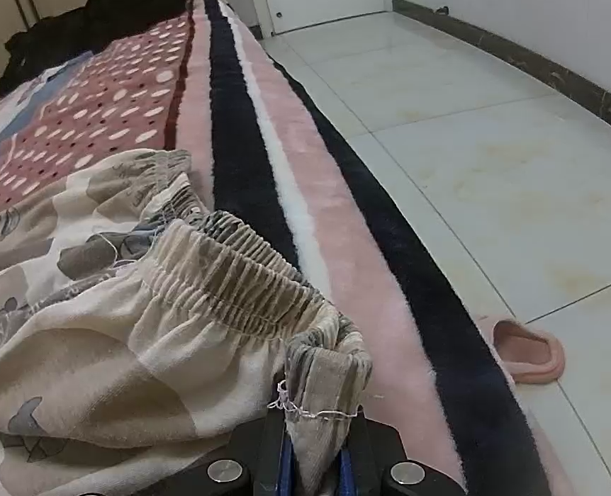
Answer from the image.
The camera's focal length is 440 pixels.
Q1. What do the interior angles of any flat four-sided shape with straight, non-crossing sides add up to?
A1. They add up to 360 degrees.

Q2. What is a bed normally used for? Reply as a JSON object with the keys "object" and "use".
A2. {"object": "bed", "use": "sleeping or resting on"}

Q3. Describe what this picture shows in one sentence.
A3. A gripper holds the elastic waistband of a beige patterned garment lying on a bed with a striped, fuzzy cover, beside a tiled floor.

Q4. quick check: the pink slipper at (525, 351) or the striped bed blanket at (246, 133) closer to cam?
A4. striped bed blanket

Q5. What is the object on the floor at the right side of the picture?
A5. A pink slipper

